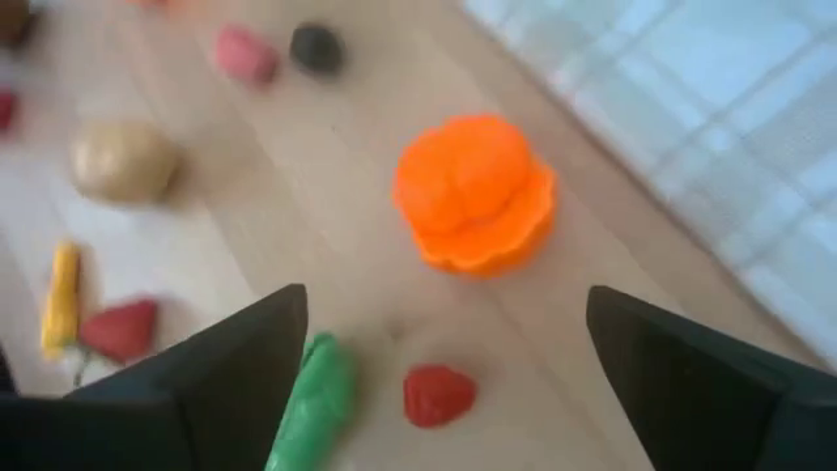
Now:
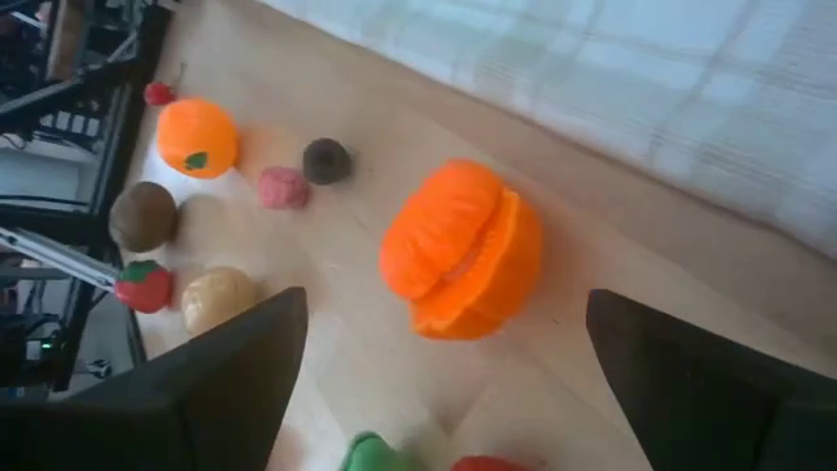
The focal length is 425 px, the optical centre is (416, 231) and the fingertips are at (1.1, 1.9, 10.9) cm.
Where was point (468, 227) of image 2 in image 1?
[505, 186]
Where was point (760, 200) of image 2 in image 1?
[716, 231]
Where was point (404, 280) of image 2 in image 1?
[430, 213]
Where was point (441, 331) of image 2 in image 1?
[460, 268]
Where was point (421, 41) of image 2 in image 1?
out of view
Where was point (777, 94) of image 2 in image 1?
[746, 158]
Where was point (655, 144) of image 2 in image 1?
[661, 165]
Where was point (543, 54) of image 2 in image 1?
[589, 45]
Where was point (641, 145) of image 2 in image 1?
[650, 162]
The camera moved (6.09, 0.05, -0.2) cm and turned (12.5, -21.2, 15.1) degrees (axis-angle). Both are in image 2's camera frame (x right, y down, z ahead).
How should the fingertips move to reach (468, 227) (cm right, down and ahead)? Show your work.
In image 1: (505, 186)
Lens distortion: small
With the camera's turn undone = (505, 186) rotated by (-12.5, 21.2, -15.1) degrees = (684, 231)
Parallax in x = 684 − 468 = 216 px
Pixels from centre = 684 − 416 = 268 px
Depth = (focal length × move right − pixels from centre × move ahead) ÷ parallax = (425 × 6.09 − 268 × (-0.2)) ÷ 216 = (2588.25 − (-53.6)) ÷ 216 = 2641.85 ÷ 216 = 12.2 cm
Right of the camera = (x − centre x) × depth ÷ focal length = (468 − 416) × 12.2 ÷ 425 = 1.5 cm
Down from the camera = (y − centre y) × depth ÷ focal length = (227 − 231) × 12.2 ÷ 425 = -0.1 cm
Offset = (right, down, depth) − fingertips = (1.5, -0.1, 12.2) − (1.1, 1.9, 10.9) = (0.4, -2.0, 1.3) cm
Between the fingers? no
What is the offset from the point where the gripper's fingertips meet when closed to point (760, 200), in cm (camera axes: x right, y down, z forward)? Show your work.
In image 1: (716, 231)
Lens distortion: small
With the camera's turn undone = (716, 231) rotated by (-12.5, 21.2, -15.1) degrees = (1052, 203)
Parallax in x = 1052 − 760 = 292 px
Pixels from centre = 1052 − 416 = 636 px
Depth = (focal length × move right − pixels from centre × move ahead) ÷ parallax = (425 × 6.09 − 636 × (-0.2)) ÷ 292 = (2588.25 − (-127.2)) ÷ 292 = 2715.45 ÷ 292 = 9.3 cm
Right of the camera ≈ 7.7 cm
Down from the camera ≈ -0.7 cm
Offset = (right, down, depth) − fingertips = (7.7, -0.7, 9.3) − (1.1, 1.9, 10.9) = (6.6, -2.6, -1.6) cm
Between the fingers? no
